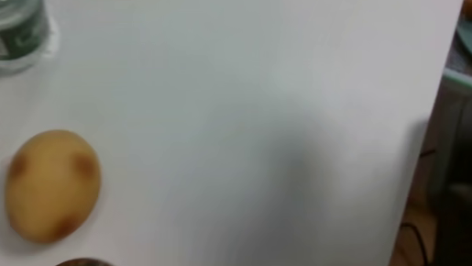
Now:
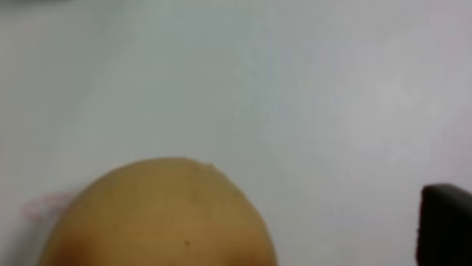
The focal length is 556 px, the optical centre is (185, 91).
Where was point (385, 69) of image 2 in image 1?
[154, 94]
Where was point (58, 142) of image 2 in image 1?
[15, 134]
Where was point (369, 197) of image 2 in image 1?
[148, 147]
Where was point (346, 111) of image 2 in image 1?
[138, 113]
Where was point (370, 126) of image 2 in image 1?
[149, 118]
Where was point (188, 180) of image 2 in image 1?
[62, 132]
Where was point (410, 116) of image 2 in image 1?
[165, 113]
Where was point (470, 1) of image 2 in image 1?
[190, 64]
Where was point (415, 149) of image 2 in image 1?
[167, 126]
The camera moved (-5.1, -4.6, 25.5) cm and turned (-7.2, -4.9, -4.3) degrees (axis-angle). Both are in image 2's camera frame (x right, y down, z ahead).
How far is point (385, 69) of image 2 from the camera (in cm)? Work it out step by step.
In image 1: (154, 94)
Lens distortion: small
With the camera's turn undone = (154, 94) rotated by (7.2, 4.9, 4.3) degrees = (204, 23)
Disparity in x = 204 - 385 = -181 px
Pixels from centre = 204 - 185 = 19 px
Depth = (focal length * move right - pixels from centre * move ahead) / disparity = (556 * (-5.1) - 19 * 25.5) / (-181) = (-2835.6 - 484.5) / (-181) = -3320.1 / (-181) = 18.3 cm
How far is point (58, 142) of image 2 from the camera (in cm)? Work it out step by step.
In image 1: (15, 134)
Lens distortion: small
With the camera's turn undone = (15, 134) rotated by (7.2, 4.9, 4.3) degrees = (66, 53)
Disparity in y = 53 - 142 = -89 px
Pixels from centre = 53 - 91 = -38 px
Depth = (focal length * move down - pixels from centre * move ahead) / disparity = (556 * (-4.6) - (-38) * 25.5) / (-89) = (-2557.6 - (-969)) / (-89) = -1588.6 / (-89) = 17.8 cm
